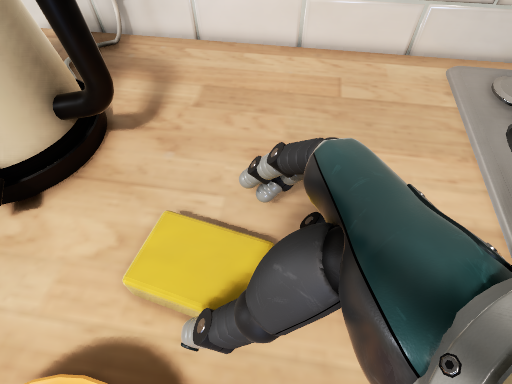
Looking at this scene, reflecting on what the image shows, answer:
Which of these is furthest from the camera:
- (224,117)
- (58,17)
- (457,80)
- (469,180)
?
(457,80)

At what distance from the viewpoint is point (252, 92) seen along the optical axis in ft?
1.268

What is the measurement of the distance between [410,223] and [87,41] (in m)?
0.249

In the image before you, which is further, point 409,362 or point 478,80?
point 478,80

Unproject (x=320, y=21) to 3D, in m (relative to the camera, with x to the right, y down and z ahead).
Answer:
(0.087, -0.231, 0.419)

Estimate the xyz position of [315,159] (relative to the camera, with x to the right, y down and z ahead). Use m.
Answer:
(0.025, -0.014, 0.132)

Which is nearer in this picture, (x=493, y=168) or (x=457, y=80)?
(x=493, y=168)

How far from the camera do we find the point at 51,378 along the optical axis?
0.164 m

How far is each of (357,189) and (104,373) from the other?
8.21 inches

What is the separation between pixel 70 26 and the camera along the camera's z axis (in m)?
0.214

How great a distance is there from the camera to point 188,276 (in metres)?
0.214

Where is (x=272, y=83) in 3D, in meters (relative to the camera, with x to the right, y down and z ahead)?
(0.021, -0.139, 0.397)

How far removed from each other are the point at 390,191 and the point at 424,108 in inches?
12.80

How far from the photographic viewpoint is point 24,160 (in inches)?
10.87

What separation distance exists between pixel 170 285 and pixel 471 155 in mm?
318

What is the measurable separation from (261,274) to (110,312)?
172 mm

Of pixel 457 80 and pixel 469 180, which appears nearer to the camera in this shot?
pixel 469 180

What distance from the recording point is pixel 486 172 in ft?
0.992

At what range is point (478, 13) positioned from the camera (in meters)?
0.383

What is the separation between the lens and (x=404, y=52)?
435 mm

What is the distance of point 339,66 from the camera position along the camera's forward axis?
0.419m

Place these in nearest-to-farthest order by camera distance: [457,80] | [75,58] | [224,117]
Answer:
[75,58] → [224,117] → [457,80]

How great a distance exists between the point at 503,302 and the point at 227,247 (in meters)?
0.183
